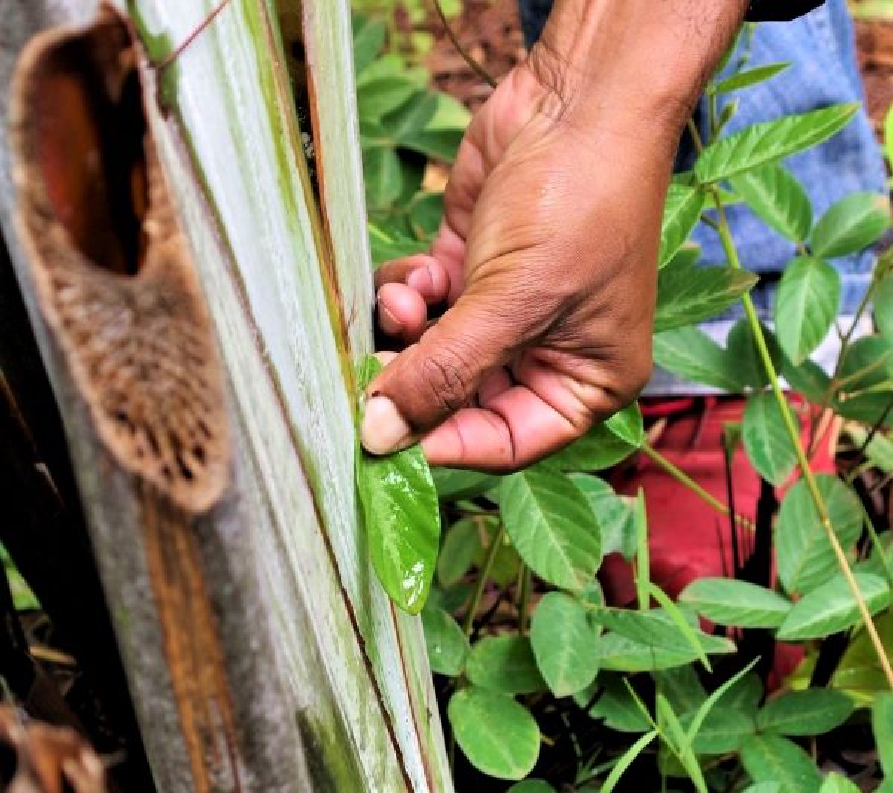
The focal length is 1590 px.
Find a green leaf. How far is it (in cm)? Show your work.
Pixel: (399, 518)
Edges: (372, 357), (414, 613)
Size in pixels = sqrt((414 - 372)^2 + (613 - 357)^2) = 259 px
Physical size: about 9.5 cm
Distance from the camera = focal length * physical size / size in pixels = 1590 * 9.5 / 259 = 58.3 cm
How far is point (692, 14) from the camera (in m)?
0.710
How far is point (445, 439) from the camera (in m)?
0.690
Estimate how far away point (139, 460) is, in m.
0.404
